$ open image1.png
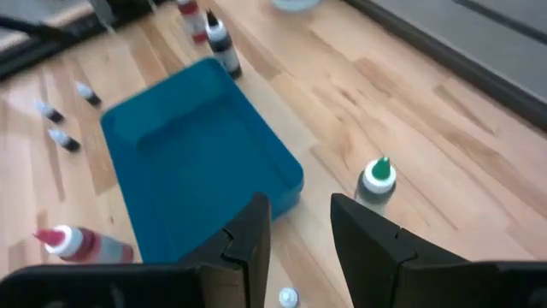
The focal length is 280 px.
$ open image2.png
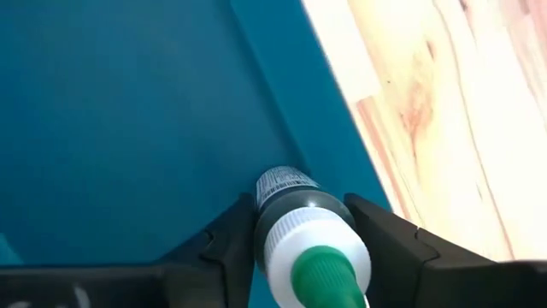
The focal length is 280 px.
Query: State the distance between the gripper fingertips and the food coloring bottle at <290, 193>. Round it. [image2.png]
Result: Close to 0.02 m.
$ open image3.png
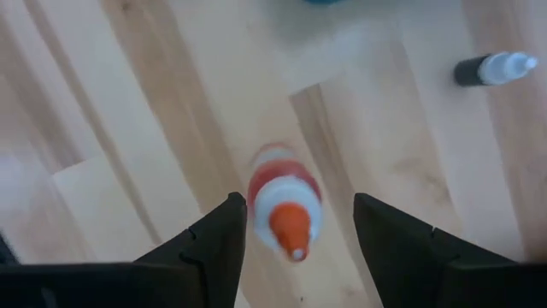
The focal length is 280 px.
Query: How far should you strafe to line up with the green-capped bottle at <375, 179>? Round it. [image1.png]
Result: Should be 0.08 m to the right.
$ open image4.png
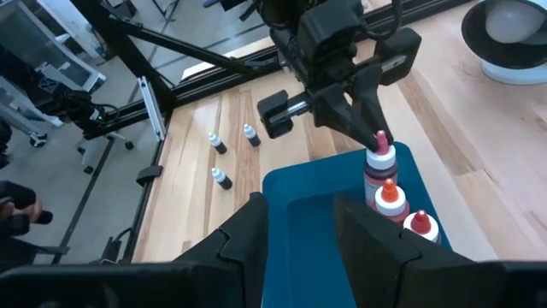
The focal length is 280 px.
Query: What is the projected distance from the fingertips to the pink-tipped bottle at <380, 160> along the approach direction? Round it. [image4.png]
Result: 0.15 m.
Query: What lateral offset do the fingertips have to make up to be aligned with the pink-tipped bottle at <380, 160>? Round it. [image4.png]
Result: Looks like 0.09 m to the right.
